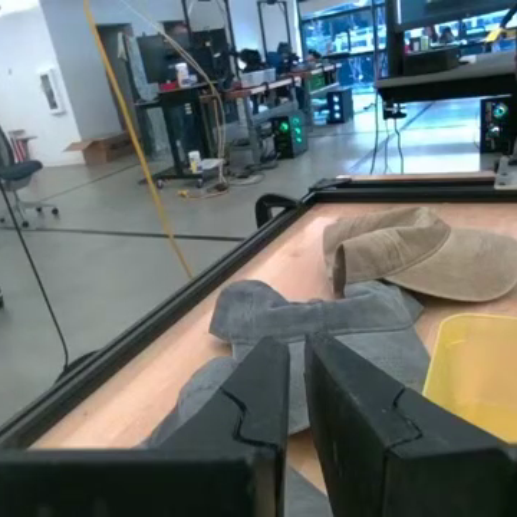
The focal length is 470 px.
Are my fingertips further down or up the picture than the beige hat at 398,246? down
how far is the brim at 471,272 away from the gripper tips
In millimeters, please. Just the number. 420
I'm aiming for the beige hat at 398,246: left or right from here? right
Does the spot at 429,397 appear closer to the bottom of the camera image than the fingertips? yes
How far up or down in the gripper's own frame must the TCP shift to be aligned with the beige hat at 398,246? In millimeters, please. 87 down
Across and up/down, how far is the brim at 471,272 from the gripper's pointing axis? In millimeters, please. 215 right; 113 down
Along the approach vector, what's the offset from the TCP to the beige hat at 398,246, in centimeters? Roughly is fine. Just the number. 35
